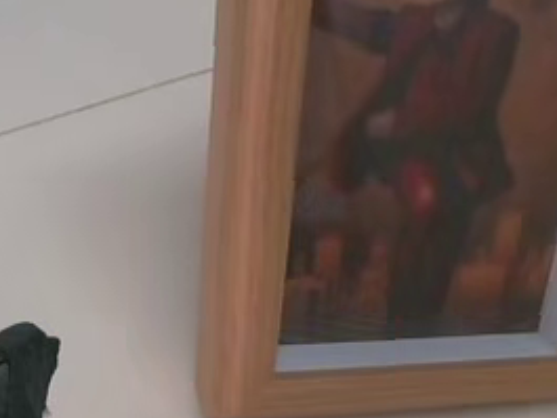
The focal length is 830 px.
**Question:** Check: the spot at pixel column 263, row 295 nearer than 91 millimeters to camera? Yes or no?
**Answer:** No.

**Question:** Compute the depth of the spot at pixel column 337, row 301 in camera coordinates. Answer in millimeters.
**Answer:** 219

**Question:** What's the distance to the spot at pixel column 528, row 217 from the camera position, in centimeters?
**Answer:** 22.6

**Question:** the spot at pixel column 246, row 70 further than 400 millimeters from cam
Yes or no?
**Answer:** No.

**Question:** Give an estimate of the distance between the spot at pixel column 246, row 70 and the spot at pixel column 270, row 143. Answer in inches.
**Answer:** 0.7

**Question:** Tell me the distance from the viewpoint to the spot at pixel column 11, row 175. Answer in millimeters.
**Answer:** 285

